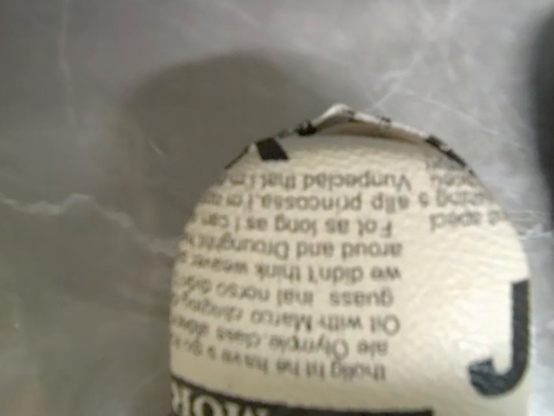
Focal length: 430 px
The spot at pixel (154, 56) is 0.0 centimetres above the floor.
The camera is 11.3 centimetres above the floor.
